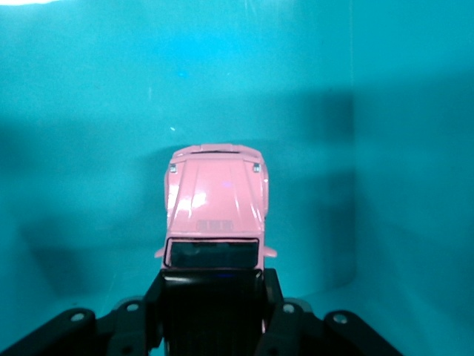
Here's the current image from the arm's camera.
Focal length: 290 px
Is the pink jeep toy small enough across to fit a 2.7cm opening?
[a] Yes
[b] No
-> [b]
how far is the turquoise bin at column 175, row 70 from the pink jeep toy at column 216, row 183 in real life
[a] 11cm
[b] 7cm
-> [b]
